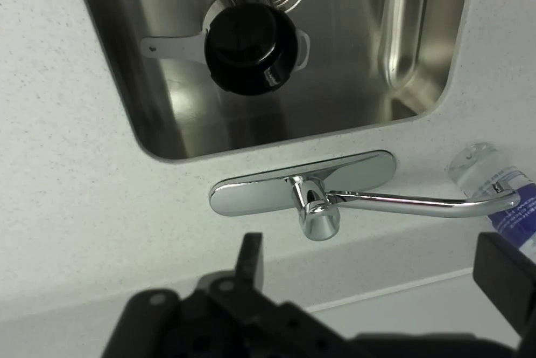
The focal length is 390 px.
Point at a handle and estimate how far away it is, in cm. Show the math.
Location: (484, 205)
Edge pixels: (343, 207), (519, 198)
Size in the image = √((519 - 343)² + (207 - 198)²) = 176 px
Physical size ≈ 19.4 cm
Distance = focal length × physical size / size in the image = 390 × 19.4 / 176 = 43.0 cm
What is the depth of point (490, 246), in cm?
14.7
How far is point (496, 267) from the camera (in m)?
0.14
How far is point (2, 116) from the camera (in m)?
0.39
